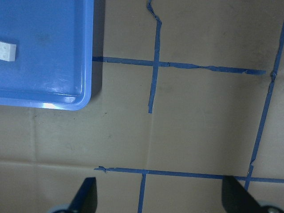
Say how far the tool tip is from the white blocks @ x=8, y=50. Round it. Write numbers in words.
thirty-eight centimetres
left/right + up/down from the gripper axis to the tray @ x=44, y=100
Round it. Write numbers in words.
left by twenty centimetres and up by four centimetres
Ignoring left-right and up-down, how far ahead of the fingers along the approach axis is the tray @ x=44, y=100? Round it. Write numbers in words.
twenty-five centimetres
